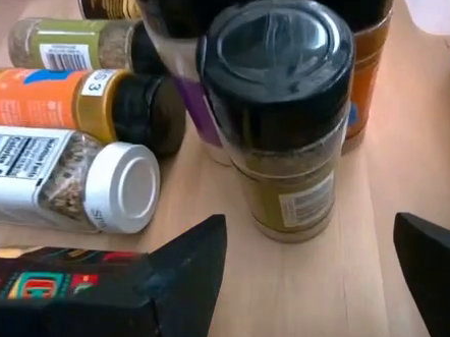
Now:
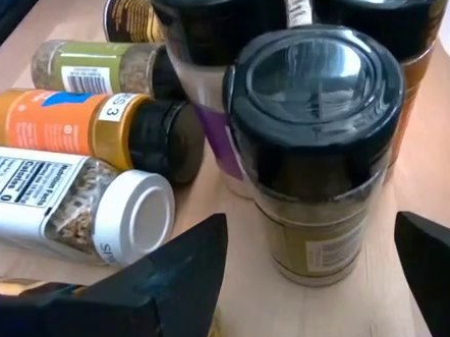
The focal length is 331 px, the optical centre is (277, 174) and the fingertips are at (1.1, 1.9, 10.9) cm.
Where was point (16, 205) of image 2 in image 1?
[7, 178]
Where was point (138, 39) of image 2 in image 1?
[115, 16]
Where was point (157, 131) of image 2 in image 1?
[139, 104]
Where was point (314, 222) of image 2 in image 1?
[284, 174]
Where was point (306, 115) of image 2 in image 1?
[271, 76]
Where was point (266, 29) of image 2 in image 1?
[234, 0]
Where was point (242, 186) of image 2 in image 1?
[222, 154]
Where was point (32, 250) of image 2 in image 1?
[24, 222]
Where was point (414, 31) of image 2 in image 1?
[372, 1]
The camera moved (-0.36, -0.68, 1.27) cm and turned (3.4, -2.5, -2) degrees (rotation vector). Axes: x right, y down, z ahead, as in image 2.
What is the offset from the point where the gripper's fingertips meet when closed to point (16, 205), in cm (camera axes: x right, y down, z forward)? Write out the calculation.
Same point in image 1: (7, 178)
Lens distortion: small
Without the rotation = (7, 178) rotated by (-3.4, 2.5, 2) degrees = (30, 188)
Disparity in y = 188 − 205 = -17 px
Pixels from centre = 188 − 174 = 14 px
Depth = (focal length × move down − pixels from centre × move ahead) / disparity = (331 × (-0.68) − 14 × 1.27) / (-17) = (-225.08 − 17.78) / (-17) = -242.86 / (-17) = 14.3 cm
Right of the camera = (x − centre x) × depth / focal length = (16 − 277) × 14.3 / 331 = -11.3 cm
Down from the camera = (y − centre y) × depth / focal length = (205 − 174) × 14.3 / 331 = 1.3 cm
From the fingertips = (right, down, depth) − fingertips = (-11.3, 1.3, 14.3) − (1.1, 1.9, 10.9) = (-12.4, -0.6, 3.4) cm
Between the fingers? no
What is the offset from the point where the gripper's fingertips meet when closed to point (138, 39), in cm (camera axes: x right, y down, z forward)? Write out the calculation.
Same point in image 1: (115, 16)
Lens distortion: small
Without the rotation = (115, 16) rotated by (-3.4, 2.5, 2) degrees = (141, 37)
Disparity in x = 141 − 138 = 3 px, too small to triangulate
Depth ≈ 21.7 cm
Right of the camera ≈ -9.2 cm
Down from the camera ≈ -9.0 cm
From the fingertips = (right, down, depth) − fingertips = (-9.2, -9.0, 21.7) − (1.1, 1.9, 10.9) = (-10.3, -10.9, 10.8) cm
Between the fingers? no
